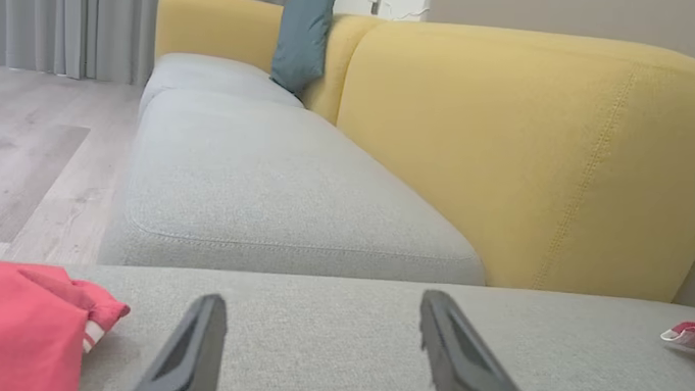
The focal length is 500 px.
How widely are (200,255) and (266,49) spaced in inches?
91.28

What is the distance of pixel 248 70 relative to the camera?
7.543 ft

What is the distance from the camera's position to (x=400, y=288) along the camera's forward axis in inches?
20.71

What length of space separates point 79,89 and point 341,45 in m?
1.99

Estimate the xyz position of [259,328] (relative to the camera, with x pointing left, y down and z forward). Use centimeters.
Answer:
(6.8, 10.3, 37.7)

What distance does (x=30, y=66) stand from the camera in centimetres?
325.5

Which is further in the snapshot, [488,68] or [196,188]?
[488,68]

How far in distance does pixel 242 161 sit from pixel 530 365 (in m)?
0.60

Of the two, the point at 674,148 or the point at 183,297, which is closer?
the point at 183,297

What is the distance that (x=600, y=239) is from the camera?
0.74 metres

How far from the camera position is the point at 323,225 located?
0.71 metres

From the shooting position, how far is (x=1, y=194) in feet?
4.53

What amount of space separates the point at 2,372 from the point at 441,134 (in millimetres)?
945

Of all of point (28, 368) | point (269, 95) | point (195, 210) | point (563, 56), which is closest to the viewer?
point (28, 368)

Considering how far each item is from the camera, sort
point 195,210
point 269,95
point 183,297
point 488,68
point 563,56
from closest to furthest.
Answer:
point 183,297, point 195,210, point 563,56, point 488,68, point 269,95

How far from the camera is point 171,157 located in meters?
0.85

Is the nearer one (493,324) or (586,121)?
(493,324)

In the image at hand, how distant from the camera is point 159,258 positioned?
60.7 cm

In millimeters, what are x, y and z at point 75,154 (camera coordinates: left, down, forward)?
(1013, -154, 1836)

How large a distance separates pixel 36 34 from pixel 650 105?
357.8 cm

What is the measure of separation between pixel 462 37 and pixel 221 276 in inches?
33.34

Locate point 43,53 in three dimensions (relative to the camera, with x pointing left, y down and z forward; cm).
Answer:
(197.5, -92.5, 325.8)

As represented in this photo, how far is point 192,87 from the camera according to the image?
161.0 cm
